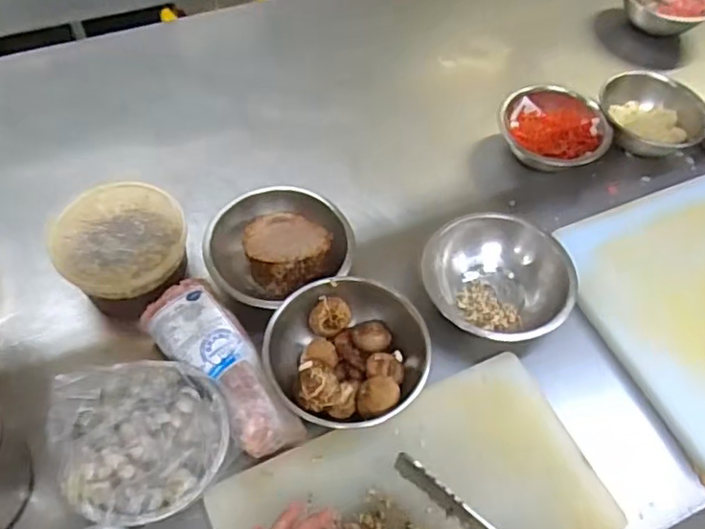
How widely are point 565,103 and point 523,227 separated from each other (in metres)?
0.28

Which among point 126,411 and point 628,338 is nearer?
point 126,411

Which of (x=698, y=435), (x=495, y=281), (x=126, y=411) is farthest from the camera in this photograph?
(x=495, y=281)

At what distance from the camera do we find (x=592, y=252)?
742 mm

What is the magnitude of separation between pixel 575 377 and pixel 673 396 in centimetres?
10.6

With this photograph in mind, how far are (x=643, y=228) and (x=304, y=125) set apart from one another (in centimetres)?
48.0

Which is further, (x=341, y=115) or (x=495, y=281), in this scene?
(x=341, y=115)

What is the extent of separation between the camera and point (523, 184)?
86.9cm

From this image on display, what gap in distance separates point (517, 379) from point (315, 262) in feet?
0.86

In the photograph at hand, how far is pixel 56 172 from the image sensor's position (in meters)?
0.86

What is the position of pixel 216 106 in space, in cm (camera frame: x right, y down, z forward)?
(-20.3, -23.4, 91.4)

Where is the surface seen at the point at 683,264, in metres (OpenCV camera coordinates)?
(0.399, -0.001, 0.742)

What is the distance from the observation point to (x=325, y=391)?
0.62 m

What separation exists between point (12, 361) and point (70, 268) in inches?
5.17

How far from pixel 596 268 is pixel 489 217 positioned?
0.477 feet

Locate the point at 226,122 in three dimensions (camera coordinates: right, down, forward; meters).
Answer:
(-0.185, -0.209, 0.902)

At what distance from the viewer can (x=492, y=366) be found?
69.4cm

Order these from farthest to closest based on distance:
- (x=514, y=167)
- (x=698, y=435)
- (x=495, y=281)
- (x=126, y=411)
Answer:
(x=514, y=167) > (x=495, y=281) > (x=698, y=435) > (x=126, y=411)

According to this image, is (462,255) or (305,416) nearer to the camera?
(305,416)

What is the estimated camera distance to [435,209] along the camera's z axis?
0.84 m

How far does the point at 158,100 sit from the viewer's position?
0.93 metres

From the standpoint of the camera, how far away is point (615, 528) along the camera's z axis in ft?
1.97

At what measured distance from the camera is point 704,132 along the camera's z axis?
886 mm
